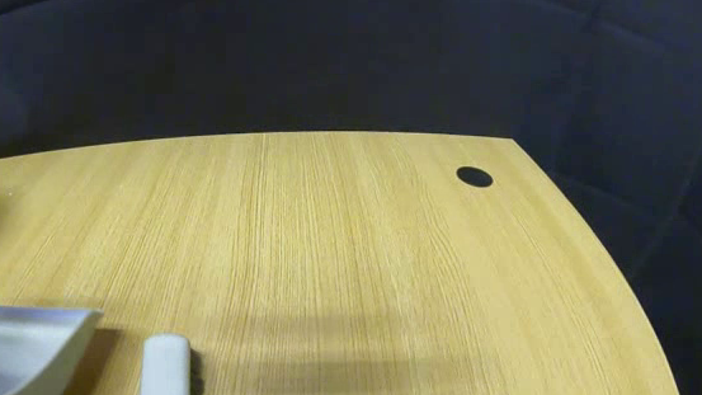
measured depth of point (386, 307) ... 325 mm
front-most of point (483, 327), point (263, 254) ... point (483, 327)
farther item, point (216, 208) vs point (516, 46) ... point (516, 46)
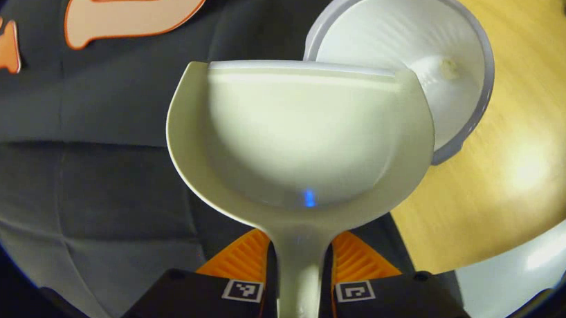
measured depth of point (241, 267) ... 91 mm
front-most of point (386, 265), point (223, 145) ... point (386, 265)
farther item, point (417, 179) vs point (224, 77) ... point (224, 77)
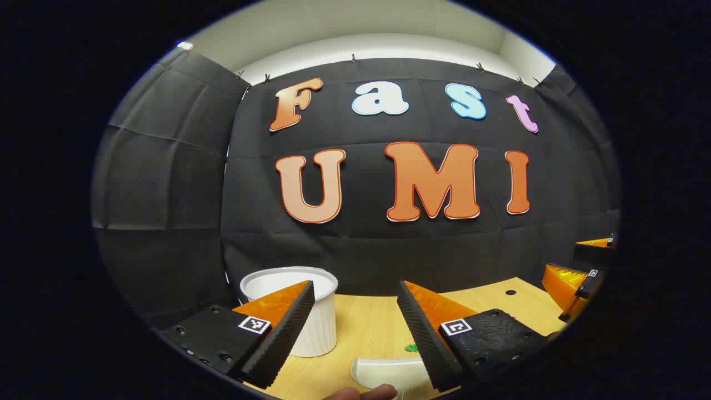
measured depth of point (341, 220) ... 571 mm
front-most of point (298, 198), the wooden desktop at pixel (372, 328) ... the wooden desktop at pixel (372, 328)
